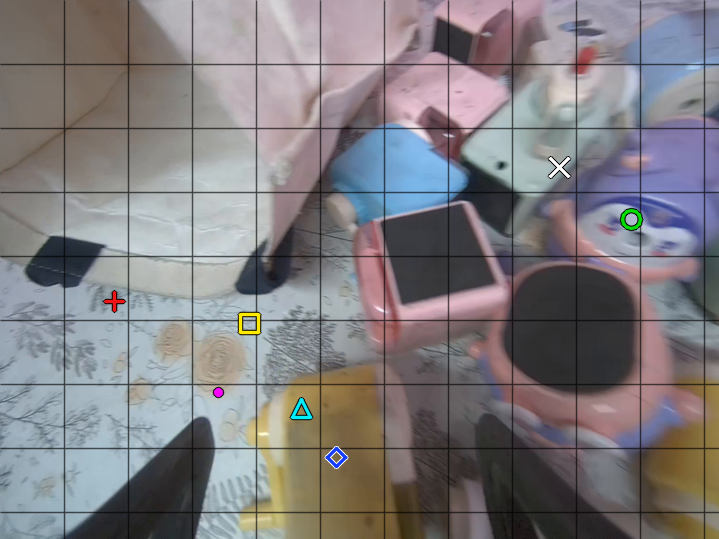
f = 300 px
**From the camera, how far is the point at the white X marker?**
7.2 inches

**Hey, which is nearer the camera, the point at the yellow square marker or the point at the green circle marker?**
The point at the green circle marker

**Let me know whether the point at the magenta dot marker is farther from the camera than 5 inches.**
Yes

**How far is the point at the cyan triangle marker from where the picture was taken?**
5.9 inches

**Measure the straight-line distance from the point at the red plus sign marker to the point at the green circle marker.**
13.6 inches

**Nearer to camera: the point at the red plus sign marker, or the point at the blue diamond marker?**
The point at the blue diamond marker

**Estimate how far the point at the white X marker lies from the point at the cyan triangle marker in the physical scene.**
7.5 inches

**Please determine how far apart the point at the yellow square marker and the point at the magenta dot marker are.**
1.8 inches

